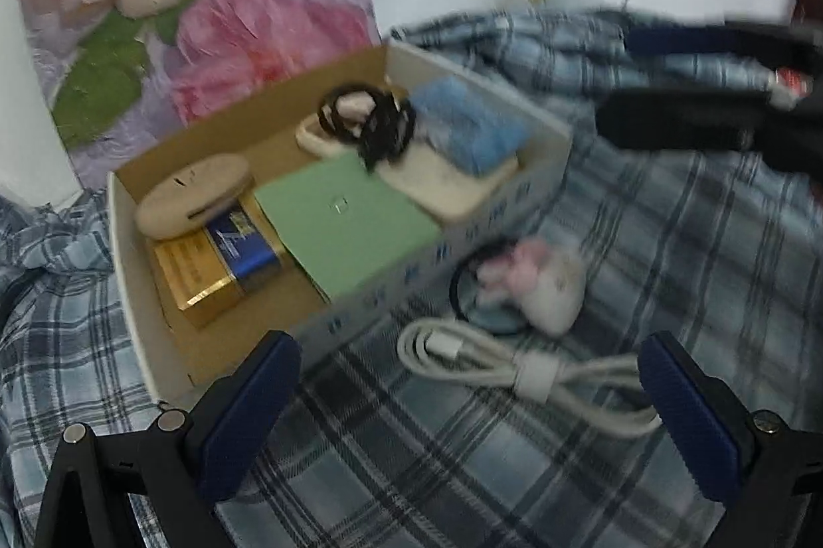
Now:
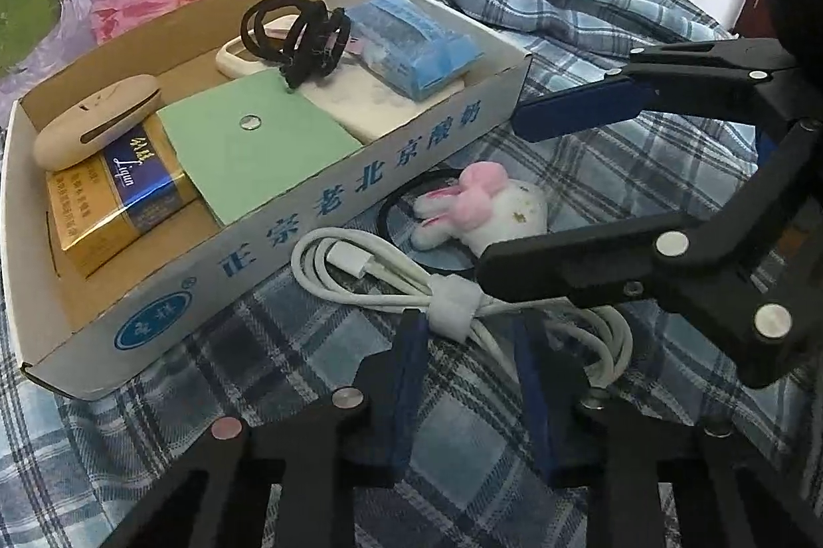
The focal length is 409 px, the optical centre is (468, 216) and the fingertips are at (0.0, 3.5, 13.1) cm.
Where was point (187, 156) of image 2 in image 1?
[287, 235]
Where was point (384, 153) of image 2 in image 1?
[454, 234]
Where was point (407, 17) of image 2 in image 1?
[464, 105]
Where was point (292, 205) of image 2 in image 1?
[382, 279]
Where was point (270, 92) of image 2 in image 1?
[352, 174]
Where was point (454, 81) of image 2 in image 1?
[509, 159]
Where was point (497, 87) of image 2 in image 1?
[545, 166]
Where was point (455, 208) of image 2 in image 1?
[510, 277]
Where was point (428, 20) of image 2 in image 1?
[482, 107]
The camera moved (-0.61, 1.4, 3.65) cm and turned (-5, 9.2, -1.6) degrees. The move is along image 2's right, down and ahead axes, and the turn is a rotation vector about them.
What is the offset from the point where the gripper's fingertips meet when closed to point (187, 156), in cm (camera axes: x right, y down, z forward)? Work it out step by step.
Same point in image 1: (287, 235)
Lens distortion: too large to triangulate
Estimated depth ≈ 13.7 cm
Right of the camera ≈ -11.5 cm
Down from the camera ≈ -2.5 cm
From the fingertips = (right, down, depth) - fingertips = (-11.5, -2.5, 13.7) - (0.0, 3.5, 13.1) = (-11.5, -6.0, 0.6) cm
Between the fingers? no
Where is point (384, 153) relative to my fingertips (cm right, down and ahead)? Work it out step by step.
Same point in image 1: (454, 234)
Lens distortion: small
Without the rotation = (454, 234) rotated by (5, -9.2, 1.6) degrees = (387, 197)
Parallax in y = 197 - 153 = 44 px
Pixels from centre = 197 - 216 = -19 px
Depth = (focal length · move down - pixels from centre · move ahead) / parallax = (409 · 1.4 - (-19) · 3.65) / 44 = (572.6 - (-69.35)) / 44 = 641.95 / 44 = 14.6 cm
Right of the camera = (x - centre x) · depth / focal length = (384 - 468) · 14.6 / 409 = -3.0 cm
Down from the camera = (y - centre y) · depth / focal length = (153 - 216) · 14.6 / 409 = -2.2 cm
From the fingertips = (right, down, depth) - fingertips = (-3.0, -2.2, 14.6) - (0.0, 3.5, 13.1) = (-3.0, -5.7, 1.5) cm
Between the fingers? no
